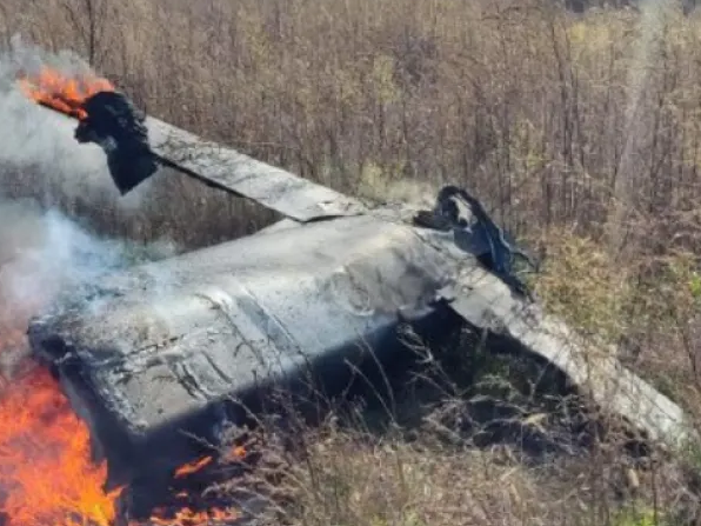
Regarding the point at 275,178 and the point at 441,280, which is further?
the point at 275,178

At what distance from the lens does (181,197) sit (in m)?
6.46

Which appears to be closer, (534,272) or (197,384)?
(197,384)

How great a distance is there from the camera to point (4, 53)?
22.7ft

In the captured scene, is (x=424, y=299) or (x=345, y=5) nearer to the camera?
(x=424, y=299)

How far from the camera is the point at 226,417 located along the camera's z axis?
338 cm

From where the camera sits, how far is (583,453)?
3.54 metres

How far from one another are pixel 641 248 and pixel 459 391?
174 cm

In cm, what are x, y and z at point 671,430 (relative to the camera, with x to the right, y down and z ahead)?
(116, 61, 381)

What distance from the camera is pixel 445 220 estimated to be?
482cm

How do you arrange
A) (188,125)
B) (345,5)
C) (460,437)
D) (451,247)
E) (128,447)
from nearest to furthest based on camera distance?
(128,447)
(460,437)
(451,247)
(188,125)
(345,5)

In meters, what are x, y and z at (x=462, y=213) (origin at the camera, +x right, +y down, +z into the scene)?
(0.56, -0.25, 5.11)

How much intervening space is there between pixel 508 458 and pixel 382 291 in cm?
83

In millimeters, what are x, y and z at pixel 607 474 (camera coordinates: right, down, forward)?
(747, 620, 3039)

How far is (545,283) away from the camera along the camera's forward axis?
173 inches

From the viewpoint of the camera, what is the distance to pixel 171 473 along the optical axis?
129 inches

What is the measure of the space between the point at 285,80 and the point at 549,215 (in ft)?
8.96

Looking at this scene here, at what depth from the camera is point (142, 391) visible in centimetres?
323

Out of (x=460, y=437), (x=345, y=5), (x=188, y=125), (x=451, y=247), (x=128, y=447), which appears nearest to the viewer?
(x=128, y=447)

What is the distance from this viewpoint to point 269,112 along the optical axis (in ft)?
24.0

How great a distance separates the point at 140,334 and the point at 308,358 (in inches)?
27.0

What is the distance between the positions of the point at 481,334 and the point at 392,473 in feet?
3.33

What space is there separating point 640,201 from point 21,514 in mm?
3915
